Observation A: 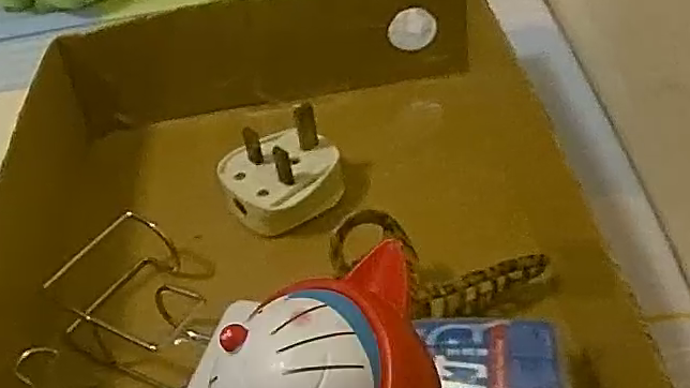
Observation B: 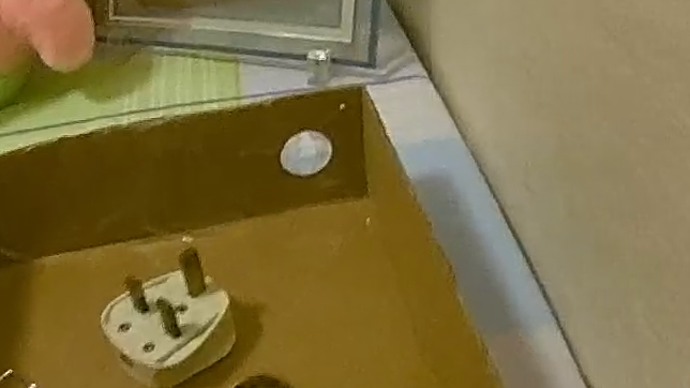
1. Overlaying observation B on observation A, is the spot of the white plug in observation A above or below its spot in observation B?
above
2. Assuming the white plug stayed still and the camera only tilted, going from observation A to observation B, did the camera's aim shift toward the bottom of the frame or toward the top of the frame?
toward the top of the frame
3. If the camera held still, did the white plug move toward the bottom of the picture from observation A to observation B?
yes
